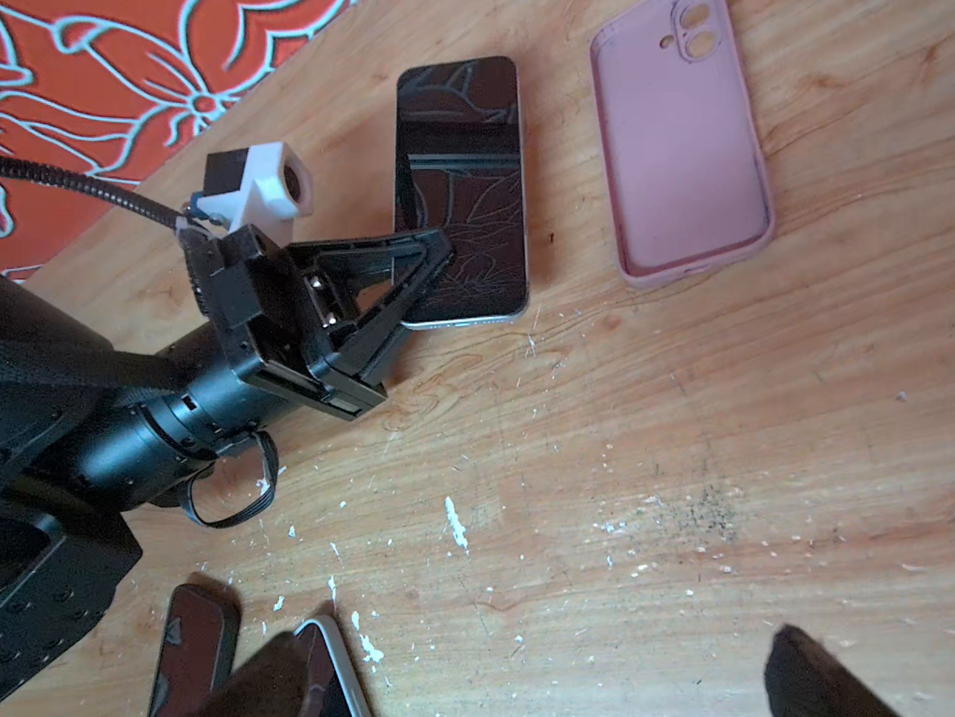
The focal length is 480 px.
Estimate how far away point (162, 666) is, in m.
0.356
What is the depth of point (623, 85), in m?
0.268
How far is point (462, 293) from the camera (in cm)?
24.8
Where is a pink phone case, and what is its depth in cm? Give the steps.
Location: (681, 134)
Edges: (602, 144), (751, 111)
Size in pixels = √((751 − 602)² + (144 − 111)²) = 153 px
Real size ≈ 7.5 cm
Depth = focal length × real size / size in pixels = 480 × 7.5 / 153 = 23.5 cm
